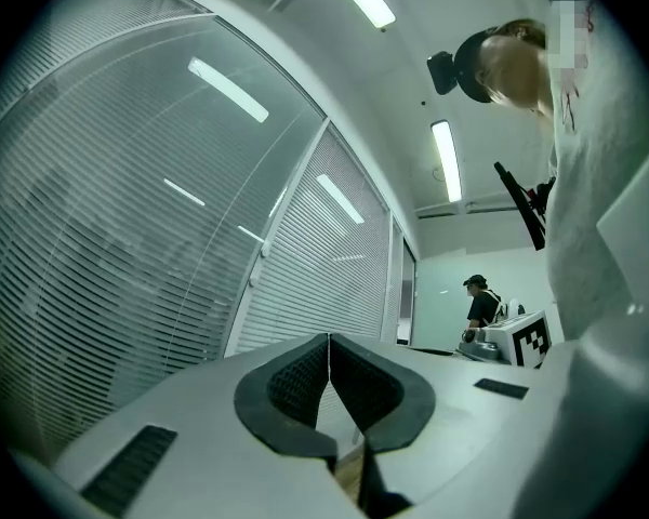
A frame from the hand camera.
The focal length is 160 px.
The distance between the lens and the point at (x=396, y=186) is two hundred four centimetres.
The 3D distance between the point at (x=292, y=308) and the point at (x=454, y=309) comes to two hundred forty-five centimetres.
Measured from the camera, the point at (x=431, y=284) is two hundred twenty-seven centimetres away.
The difference in camera distance, the point at (x=454, y=309) minus the point at (x=293, y=263), is one hundred twenty-six centimetres.
The point at (x=437, y=175) has a depth from the camera of two hundred twenty-one centimetres.
